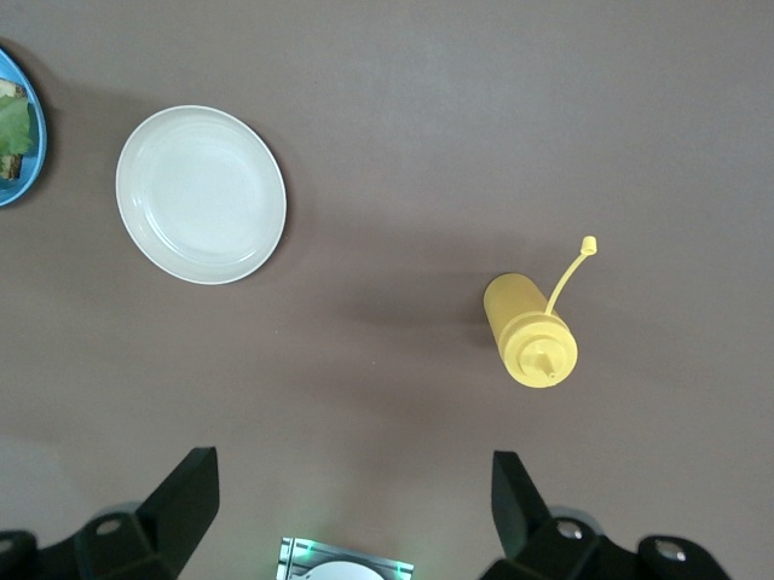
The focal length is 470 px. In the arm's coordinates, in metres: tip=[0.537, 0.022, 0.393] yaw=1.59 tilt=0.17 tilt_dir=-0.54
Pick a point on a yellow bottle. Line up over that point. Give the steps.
Yellow bottle: at (536, 343)
Spot straight below the gripper: (408, 254)
Error right in the picture ≈ 0.114 m
Error up in the picture ≈ -0.043 m
Picture right, in the arm's axes = (cos(yaw), sin(yaw)) = (cos(1.59), sin(1.59)) = (-0.019, 1.000)
Picture up, in the arm's axes = (-sin(yaw), cos(yaw)) = (-1.000, -0.019)
Move = error right * picture right + error up * picture up = 0.114 * (-0.019, 1.000) + (-0.043) * (-1.000, -0.019) = (0.041, 0.115) m
Target = tip + move = (0.537, 0.022) + (0.041, 0.115) = (0.578, 0.137) m
Distance to move = sqrt(0.041^2 + 0.115^2) = 0.122 m
Lined up already (within 0.02 m)? 0.122 >= 0.02, so no
